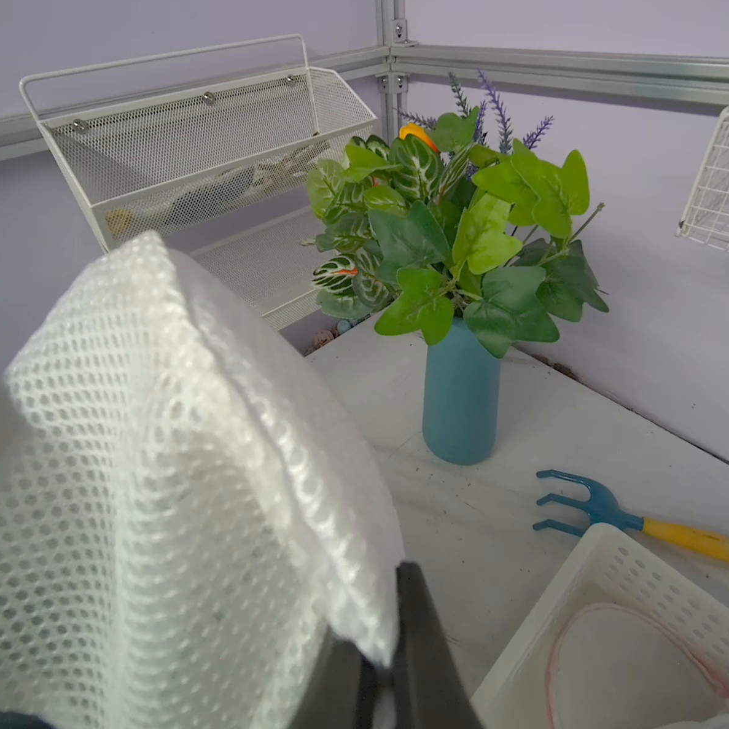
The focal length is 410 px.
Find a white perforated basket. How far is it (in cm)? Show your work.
Location: (167, 156)
Opposite edges: (183, 51), (226, 211)
Span in the image = √((226 − 183)² + (211 − 51)²) = 166 px
Physical span ≈ 19.0 cm
Distance from the camera = focal length × physical span / span in the image = 410 × 19.0 / 166 = 46.9 cm
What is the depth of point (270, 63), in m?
0.53
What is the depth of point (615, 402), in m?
0.60
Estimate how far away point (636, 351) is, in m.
0.55
